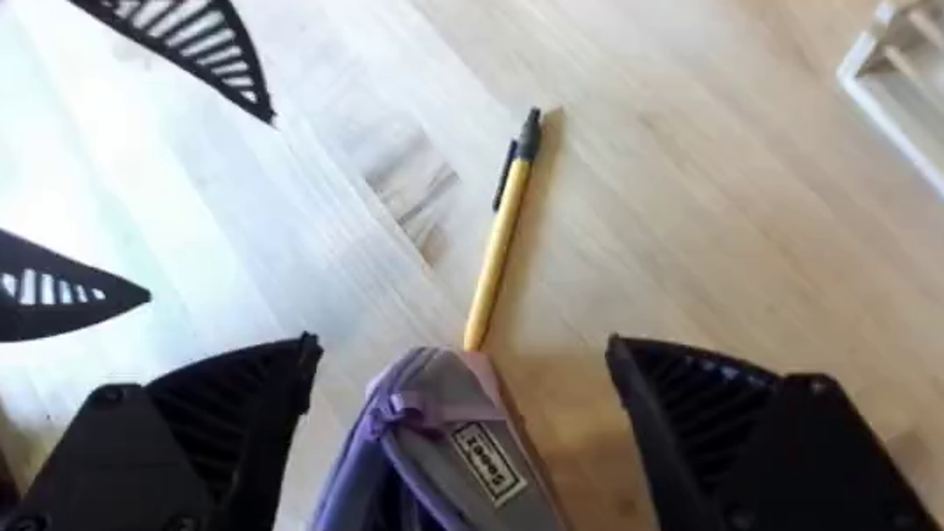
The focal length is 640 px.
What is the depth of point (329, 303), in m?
0.378
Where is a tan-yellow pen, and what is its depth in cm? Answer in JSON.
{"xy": [522, 153], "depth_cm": 36.3}
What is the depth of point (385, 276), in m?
0.373
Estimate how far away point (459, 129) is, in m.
0.385
